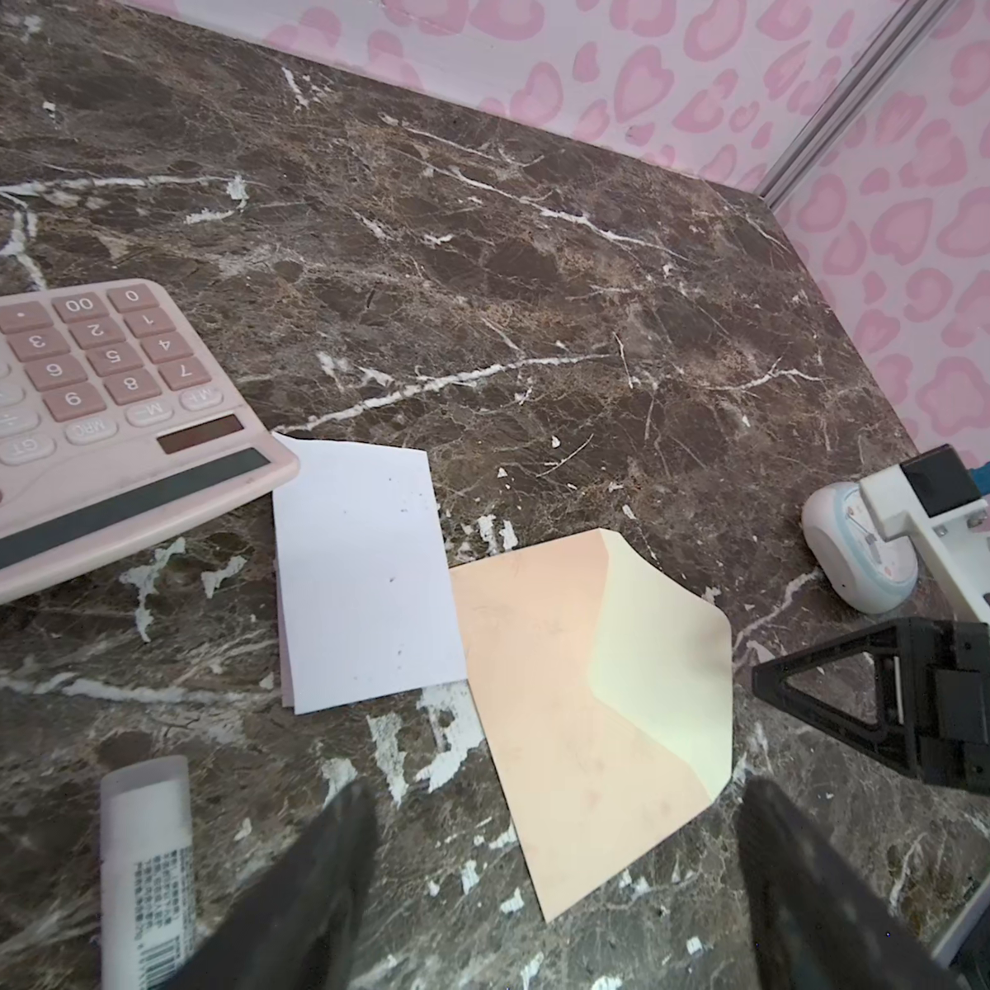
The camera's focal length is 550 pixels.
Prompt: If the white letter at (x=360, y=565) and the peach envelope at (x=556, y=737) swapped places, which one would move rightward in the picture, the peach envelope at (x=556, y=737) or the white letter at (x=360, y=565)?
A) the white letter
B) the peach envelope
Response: A

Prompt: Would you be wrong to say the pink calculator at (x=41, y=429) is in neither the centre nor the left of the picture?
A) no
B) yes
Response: B

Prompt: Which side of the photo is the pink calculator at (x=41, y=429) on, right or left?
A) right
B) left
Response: B

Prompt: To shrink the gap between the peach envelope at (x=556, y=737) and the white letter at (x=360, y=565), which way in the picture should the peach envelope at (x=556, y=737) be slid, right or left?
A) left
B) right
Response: A

